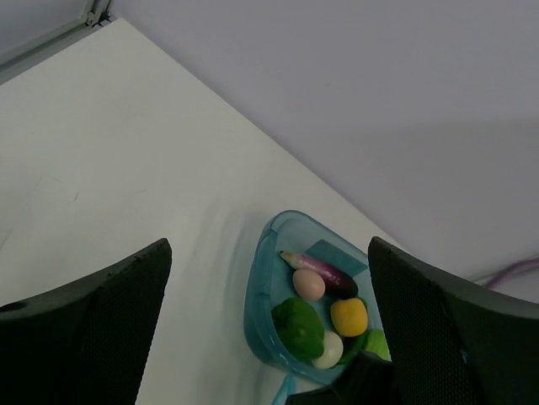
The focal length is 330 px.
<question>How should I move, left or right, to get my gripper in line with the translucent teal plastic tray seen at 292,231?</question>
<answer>Right.</answer>
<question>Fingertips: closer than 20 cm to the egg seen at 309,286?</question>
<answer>Nope.</answer>
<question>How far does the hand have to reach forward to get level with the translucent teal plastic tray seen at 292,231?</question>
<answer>22.5 cm.</answer>
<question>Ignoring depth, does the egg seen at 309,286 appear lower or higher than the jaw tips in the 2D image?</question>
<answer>Lower.</answer>
